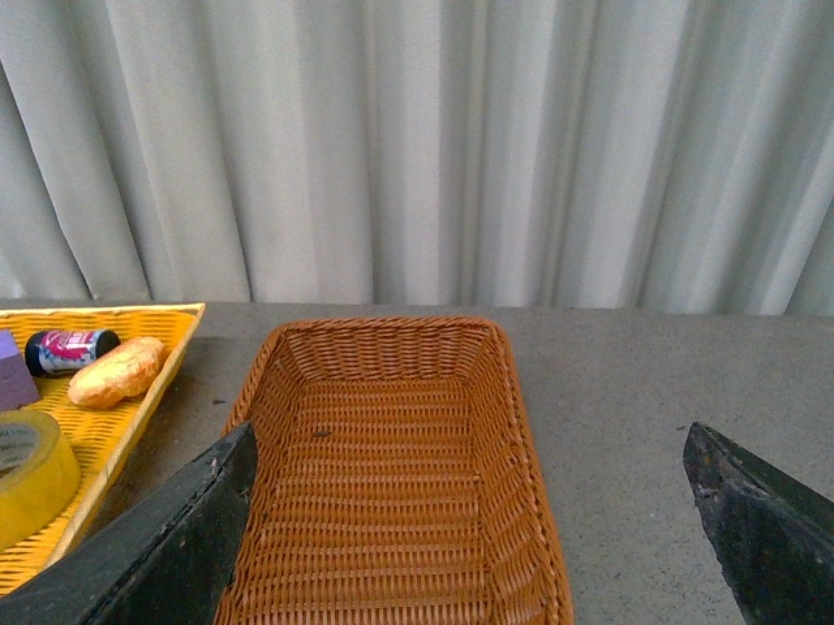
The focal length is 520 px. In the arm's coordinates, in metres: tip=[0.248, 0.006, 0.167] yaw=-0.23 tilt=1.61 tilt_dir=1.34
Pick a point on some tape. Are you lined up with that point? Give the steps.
Tape: at (39, 465)
Where the gripper would land if lowered vertically: below the picture
Gap right in the picture ≈ -0.303 m
Gap up in the picture ≈ 0.214 m
Picture right, in the arm's axes = (cos(yaw), sin(yaw)) = (cos(-0.23), sin(-0.23)) = (0.974, -0.228)
Picture up, in the arm's axes = (-sin(yaw), cos(yaw)) = (0.228, 0.974)
Move = gap right × picture right + gap up × picture up = -0.303 × (0.974, -0.228) + 0.214 × (0.228, 0.974) = (-0.246, 0.278) m
New position = tip + move = (0.248, 0.006) + (-0.246, 0.278) = (0.002, 0.284) m
Distance to move = √((-0.246)² + 0.278²) = 0.371 m
Lined up (within 0.02 m)? 0.371 ≥ 0.02, so no
